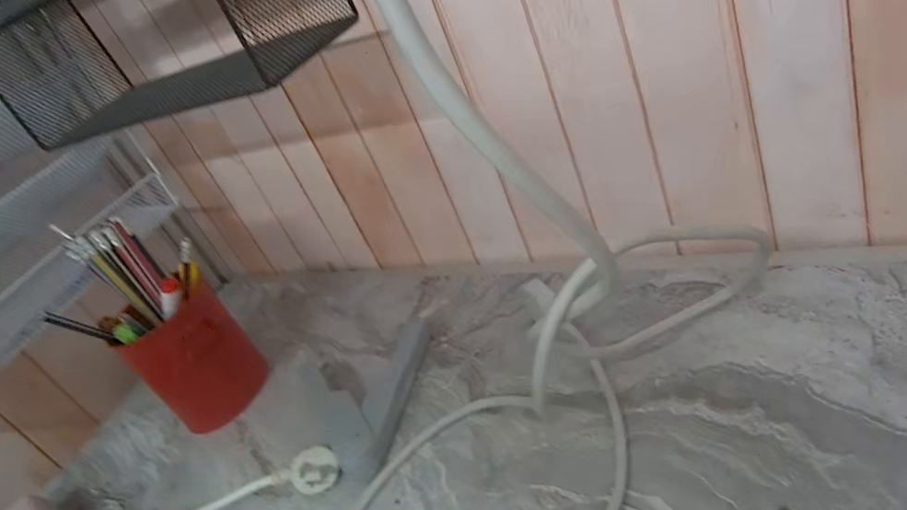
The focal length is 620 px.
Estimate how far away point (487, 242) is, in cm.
62.4
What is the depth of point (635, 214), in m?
0.536
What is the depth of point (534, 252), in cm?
60.7
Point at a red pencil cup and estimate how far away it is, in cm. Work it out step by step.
Position in the image: (196, 360)
Edge pixels: (166, 322), (236, 415)
Size in the image = √((236 − 166)² + (415 − 322)²) = 116 px
Actual size ≈ 10.9 cm
Depth = focal length × actual size ÷ size in the image = 620 × 10.9 ÷ 116 = 58.3 cm
